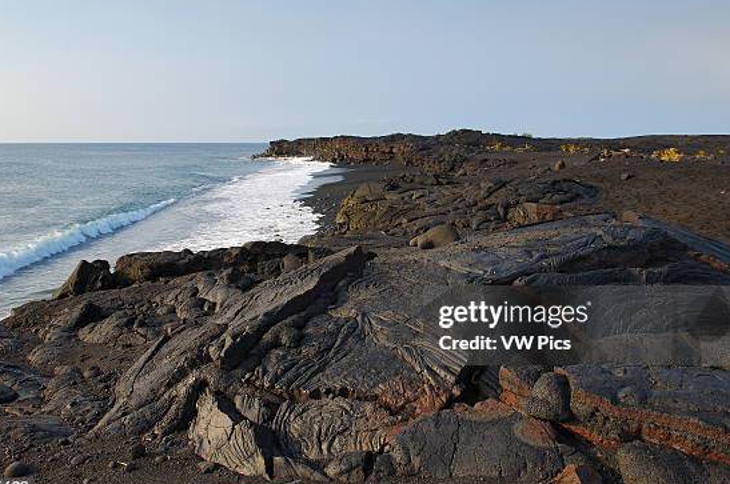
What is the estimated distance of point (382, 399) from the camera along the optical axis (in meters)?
5.04

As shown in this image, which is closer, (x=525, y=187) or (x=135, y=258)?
(x=135, y=258)

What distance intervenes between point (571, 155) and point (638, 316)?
25.4 metres

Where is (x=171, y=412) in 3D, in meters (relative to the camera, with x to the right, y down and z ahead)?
(-1.78, 1.57, 5.64)

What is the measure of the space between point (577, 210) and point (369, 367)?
10249 millimetres

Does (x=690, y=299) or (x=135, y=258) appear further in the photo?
(x=135, y=258)

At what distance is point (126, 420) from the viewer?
227 inches

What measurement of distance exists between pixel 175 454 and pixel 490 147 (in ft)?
143

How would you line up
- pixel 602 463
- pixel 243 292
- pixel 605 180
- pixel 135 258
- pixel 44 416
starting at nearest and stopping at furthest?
1. pixel 602 463
2. pixel 44 416
3. pixel 243 292
4. pixel 135 258
5. pixel 605 180

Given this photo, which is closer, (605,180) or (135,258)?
(135,258)

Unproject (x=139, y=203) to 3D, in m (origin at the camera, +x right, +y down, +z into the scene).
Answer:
(-12.11, -2.08, 32.71)

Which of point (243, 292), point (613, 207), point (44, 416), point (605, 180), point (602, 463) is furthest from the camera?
point (605, 180)

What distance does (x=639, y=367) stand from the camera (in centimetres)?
459

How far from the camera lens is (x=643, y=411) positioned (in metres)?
4.20

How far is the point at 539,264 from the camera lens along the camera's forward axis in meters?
5.91

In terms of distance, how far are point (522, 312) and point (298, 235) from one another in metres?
14.0

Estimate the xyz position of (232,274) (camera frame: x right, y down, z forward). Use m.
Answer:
(-2.02, 0.49, 9.38)

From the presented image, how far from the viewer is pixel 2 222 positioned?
26.1 metres

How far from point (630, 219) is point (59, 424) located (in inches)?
269

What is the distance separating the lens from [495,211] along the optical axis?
14904mm

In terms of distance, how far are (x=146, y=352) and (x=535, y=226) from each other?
196 inches

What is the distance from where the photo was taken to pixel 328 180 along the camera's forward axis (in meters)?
40.0

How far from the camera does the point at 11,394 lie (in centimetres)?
695
